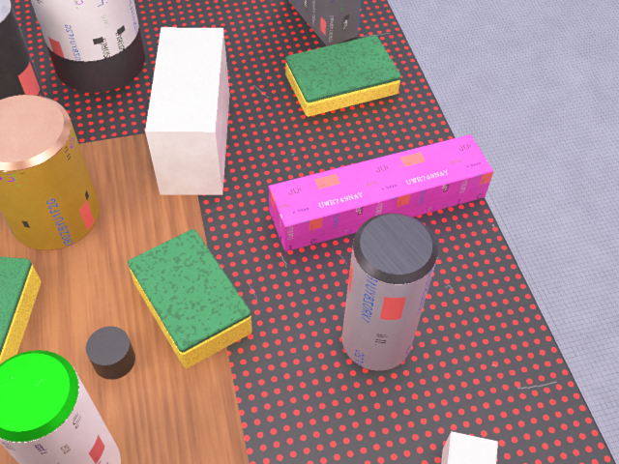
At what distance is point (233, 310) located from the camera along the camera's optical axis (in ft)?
1.82

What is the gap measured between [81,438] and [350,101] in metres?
0.41

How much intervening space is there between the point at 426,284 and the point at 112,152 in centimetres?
34.0

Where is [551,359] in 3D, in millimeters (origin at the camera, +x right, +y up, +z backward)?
(183, -96, -575)

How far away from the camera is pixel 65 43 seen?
2.222ft

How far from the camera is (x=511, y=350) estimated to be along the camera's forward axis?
22.79 inches

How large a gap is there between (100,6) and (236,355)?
1.058 ft

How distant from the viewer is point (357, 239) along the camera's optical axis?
1.556 ft

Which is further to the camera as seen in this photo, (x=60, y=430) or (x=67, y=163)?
(x=67, y=163)

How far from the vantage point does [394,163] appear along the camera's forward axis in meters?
0.63

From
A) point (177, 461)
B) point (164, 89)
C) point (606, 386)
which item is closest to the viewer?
point (177, 461)

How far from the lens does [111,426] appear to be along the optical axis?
0.54 m

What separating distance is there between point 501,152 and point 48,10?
1.05 meters

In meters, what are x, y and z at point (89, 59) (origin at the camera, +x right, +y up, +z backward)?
(-0.200, 0.157, -0.691)

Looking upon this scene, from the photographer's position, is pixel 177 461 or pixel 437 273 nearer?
pixel 177 461

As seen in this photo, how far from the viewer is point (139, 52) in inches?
28.77

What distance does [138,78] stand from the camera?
0.74 m
